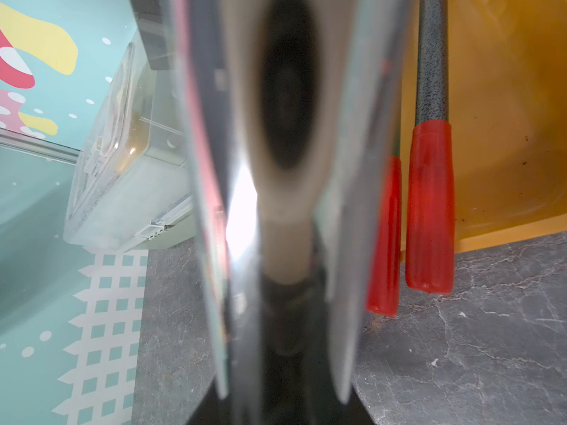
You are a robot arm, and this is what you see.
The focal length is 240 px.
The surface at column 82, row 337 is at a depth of 62.7 centimeters.
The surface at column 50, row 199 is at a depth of 62.9 centimeters.
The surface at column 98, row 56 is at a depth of 41.4 centimeters.
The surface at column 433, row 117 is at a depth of 17.3 centimeters.
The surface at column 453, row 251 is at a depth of 14.5 centimeters.
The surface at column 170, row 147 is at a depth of 27.0 centimeters.
